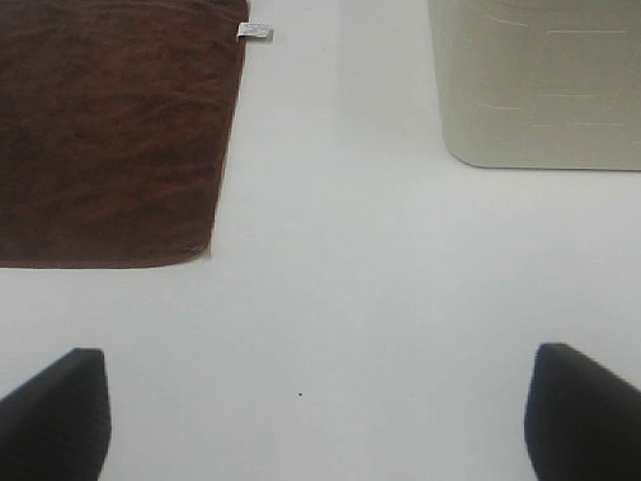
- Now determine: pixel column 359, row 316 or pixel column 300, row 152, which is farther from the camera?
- My answer is pixel column 300, row 152.
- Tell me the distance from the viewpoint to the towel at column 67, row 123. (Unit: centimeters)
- Its depth is about 51.4 cm.
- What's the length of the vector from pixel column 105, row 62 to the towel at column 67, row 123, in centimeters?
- roughly 8.0 cm
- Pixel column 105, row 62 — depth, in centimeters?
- Pixel column 105, row 62 sits about 56.2 cm away.
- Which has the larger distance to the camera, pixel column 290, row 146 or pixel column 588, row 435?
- That would be pixel column 290, row 146.
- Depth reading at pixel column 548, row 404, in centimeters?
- That's 11.2 cm.
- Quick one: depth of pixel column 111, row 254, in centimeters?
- That's 43.8 cm.
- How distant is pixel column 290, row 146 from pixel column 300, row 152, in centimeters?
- I'd say 1.1 cm.
